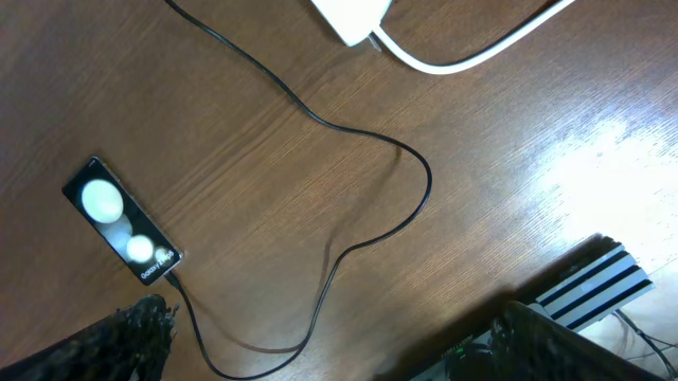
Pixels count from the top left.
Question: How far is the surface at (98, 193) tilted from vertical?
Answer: 89°

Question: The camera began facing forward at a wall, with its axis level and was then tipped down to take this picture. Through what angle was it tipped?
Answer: 77°

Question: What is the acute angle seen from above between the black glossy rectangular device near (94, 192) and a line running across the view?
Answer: 51°

